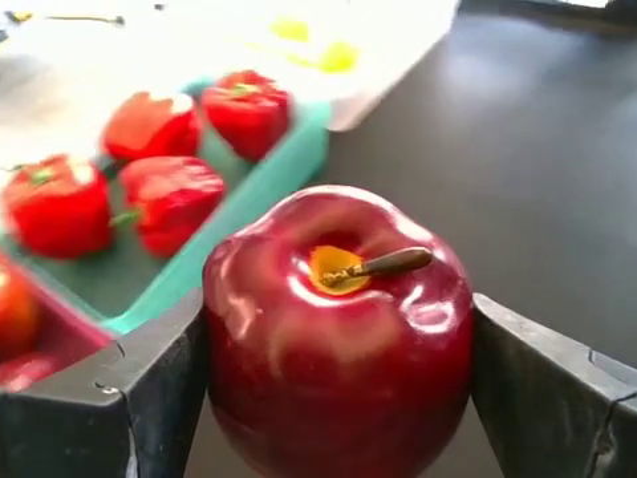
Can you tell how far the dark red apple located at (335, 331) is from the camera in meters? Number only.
0.080
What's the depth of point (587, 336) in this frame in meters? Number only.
0.280
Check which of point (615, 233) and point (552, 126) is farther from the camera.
point (552, 126)
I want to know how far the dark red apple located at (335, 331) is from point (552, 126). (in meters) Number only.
0.399
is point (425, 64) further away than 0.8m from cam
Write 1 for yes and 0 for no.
0
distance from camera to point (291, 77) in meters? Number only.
0.370
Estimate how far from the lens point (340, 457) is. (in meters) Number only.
0.082
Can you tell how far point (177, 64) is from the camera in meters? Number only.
0.419
